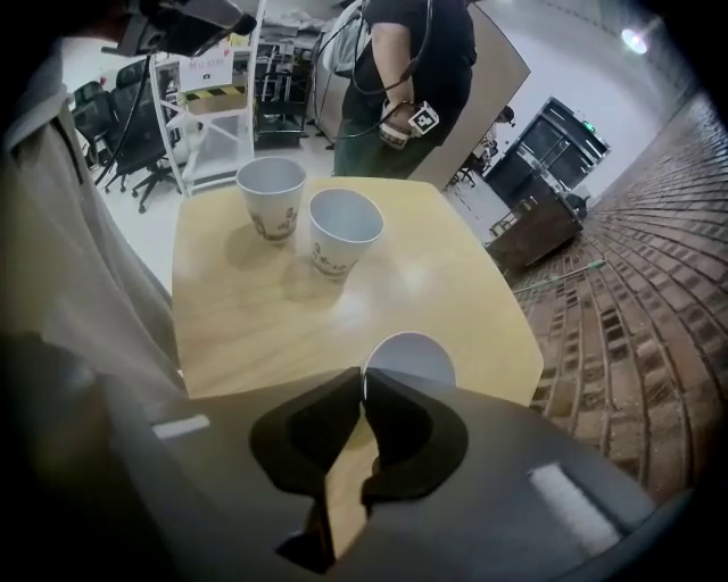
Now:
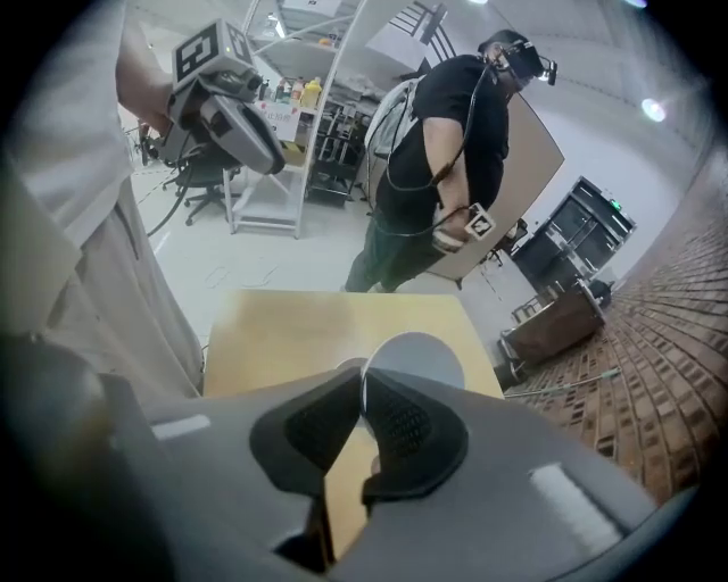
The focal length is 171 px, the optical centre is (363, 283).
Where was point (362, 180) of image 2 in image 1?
[313, 117]
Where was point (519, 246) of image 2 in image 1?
[490, 166]
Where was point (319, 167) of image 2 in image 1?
[264, 109]
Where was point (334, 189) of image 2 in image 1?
[285, 129]
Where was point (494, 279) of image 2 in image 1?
[468, 199]
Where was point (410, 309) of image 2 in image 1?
[385, 188]
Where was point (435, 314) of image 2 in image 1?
[412, 193]
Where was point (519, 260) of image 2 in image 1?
[491, 180]
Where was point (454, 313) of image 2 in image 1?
[432, 195]
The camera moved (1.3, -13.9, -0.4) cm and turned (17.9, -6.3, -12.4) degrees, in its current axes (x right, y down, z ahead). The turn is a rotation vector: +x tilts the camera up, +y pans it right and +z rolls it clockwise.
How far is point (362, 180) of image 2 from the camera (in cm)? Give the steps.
Match in image 1: (313, 117)
Lens distortion: too large to triangulate
Depth ≈ 288.2 cm
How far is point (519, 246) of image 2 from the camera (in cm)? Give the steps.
Match in image 1: (490, 166)
Lens distortion: too large to triangulate
Depth ≈ 342.7 cm
